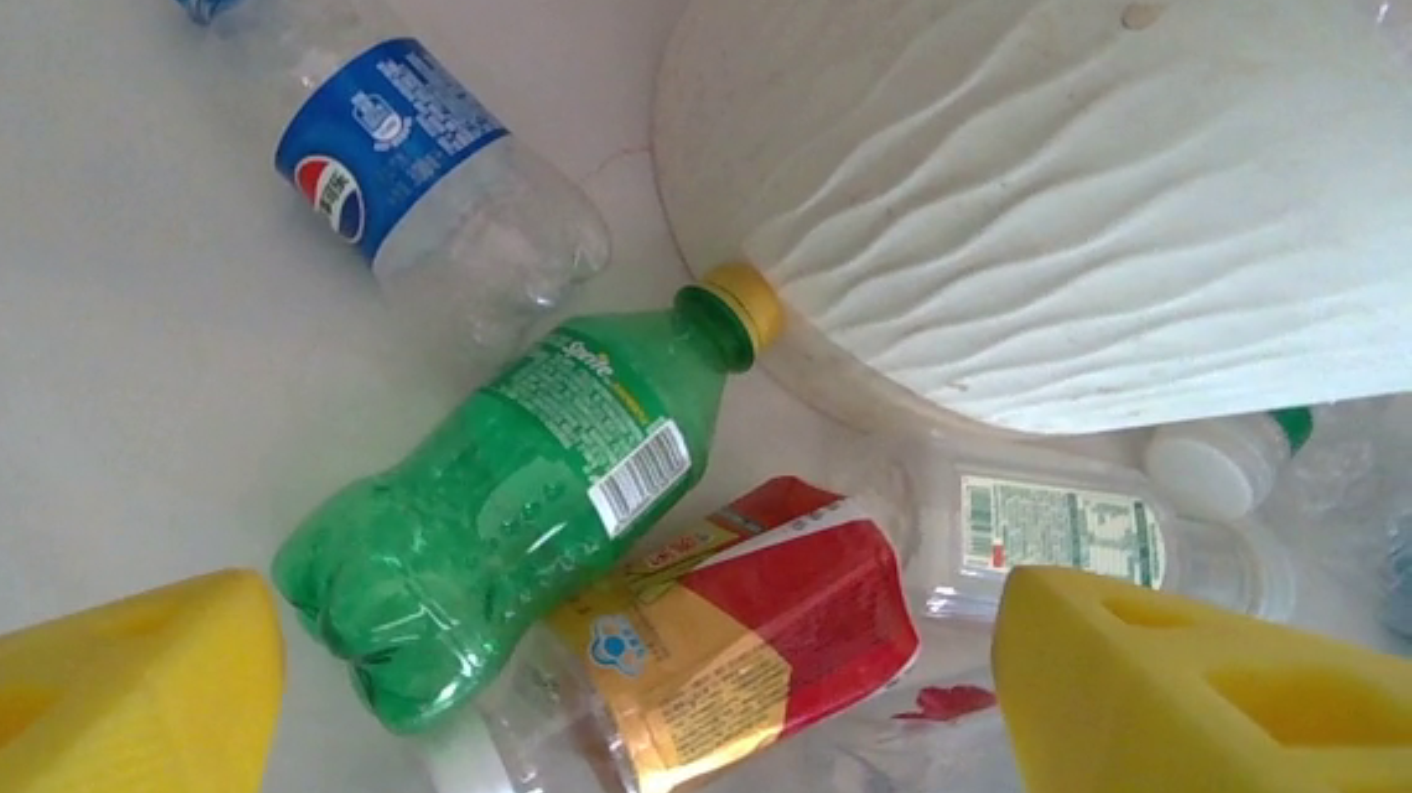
narrower than 2 centimeters, the green bottle near column 499, row 519? (Y/N)

N

The green bottle near column 499, row 519: how long?

15.2 centimeters

Along the viewing direction, how far away is the red-labelled bottle near column 759, row 643?

24.6 centimeters

distance from camera to the green bottle near column 499, row 519?

23.6 centimeters

I need the actual distance from the red-labelled bottle near column 759, row 643 to the green bottle near column 499, row 519, not the on-screen one.

7.4 centimeters

